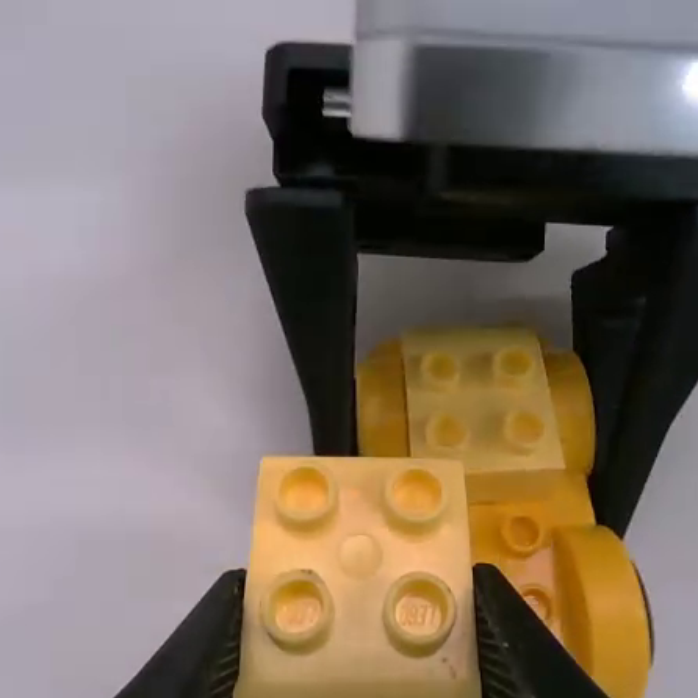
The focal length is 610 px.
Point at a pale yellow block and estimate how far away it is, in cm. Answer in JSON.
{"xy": [359, 689], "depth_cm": 7.6}
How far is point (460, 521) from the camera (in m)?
0.088
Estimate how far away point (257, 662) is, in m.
0.077
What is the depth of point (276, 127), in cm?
12.0
